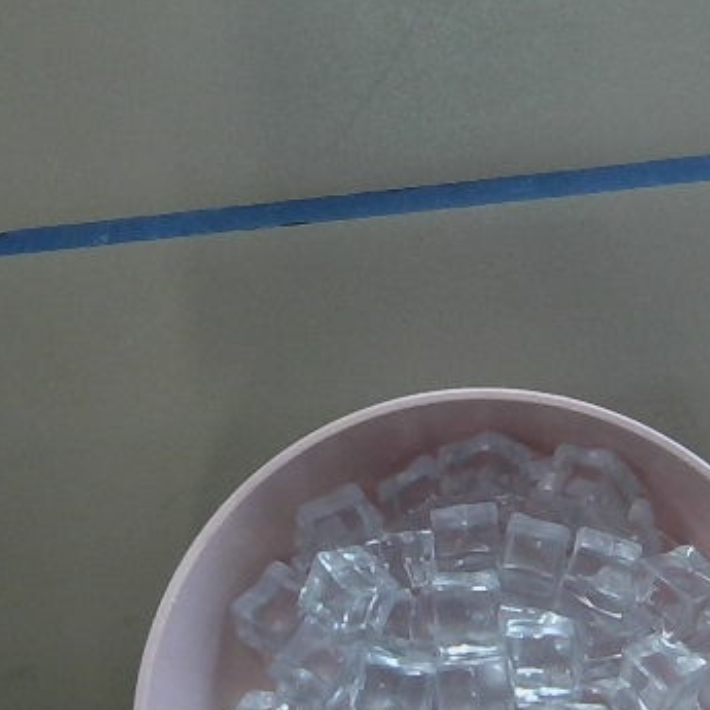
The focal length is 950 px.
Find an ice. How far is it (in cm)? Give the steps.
Pixel: (266, 614)
Endpoints: (241, 640), (298, 581)
Span in pixels = sqrt((298 - 241)^2 + (640 - 581)^2) = 82 px
True span: about 2.8 cm
Distance from the camera = focal length * true span / span in pixels = 950 * 2.8 / 82 = 32.4 cm
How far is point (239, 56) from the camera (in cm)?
39.0
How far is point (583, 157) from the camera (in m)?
0.38
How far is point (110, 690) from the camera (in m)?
0.37
